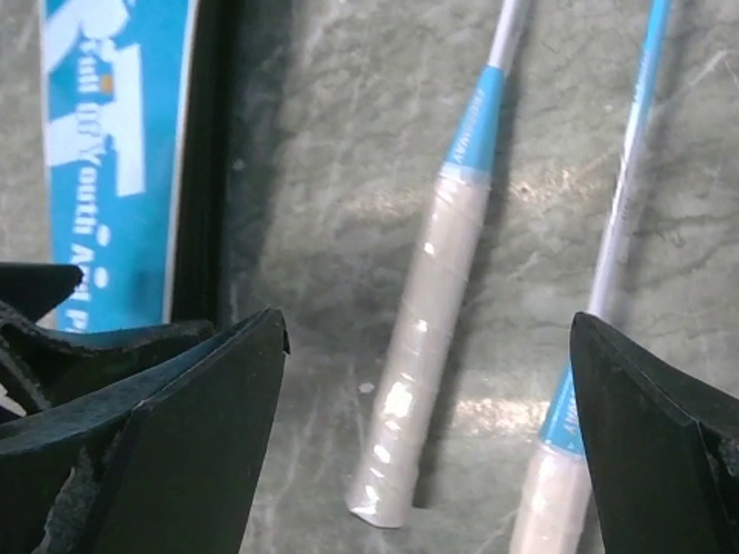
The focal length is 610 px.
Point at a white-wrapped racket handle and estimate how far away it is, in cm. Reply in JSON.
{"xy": [381, 493], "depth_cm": 26.5}
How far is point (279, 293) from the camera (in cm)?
32.2
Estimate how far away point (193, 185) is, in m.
0.30
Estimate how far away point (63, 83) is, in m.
0.37
